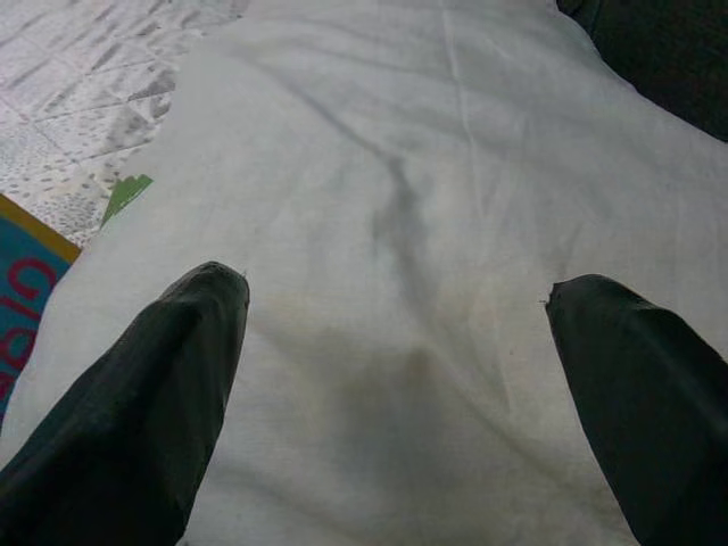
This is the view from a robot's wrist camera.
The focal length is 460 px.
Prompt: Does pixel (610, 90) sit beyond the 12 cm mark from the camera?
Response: Yes

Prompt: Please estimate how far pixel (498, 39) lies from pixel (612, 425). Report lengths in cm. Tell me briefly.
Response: Just about 20.0 cm.

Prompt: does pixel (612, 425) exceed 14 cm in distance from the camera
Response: No

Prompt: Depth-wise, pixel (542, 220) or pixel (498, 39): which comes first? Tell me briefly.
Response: pixel (542, 220)

